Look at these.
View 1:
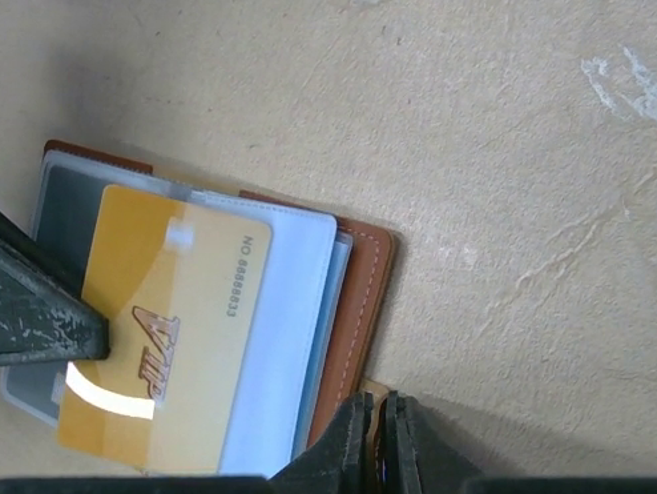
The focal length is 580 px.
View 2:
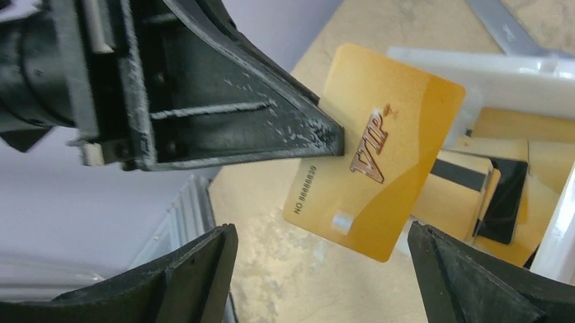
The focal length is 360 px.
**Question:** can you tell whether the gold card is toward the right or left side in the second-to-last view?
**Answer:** Left

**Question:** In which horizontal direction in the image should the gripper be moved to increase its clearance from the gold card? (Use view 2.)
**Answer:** Left

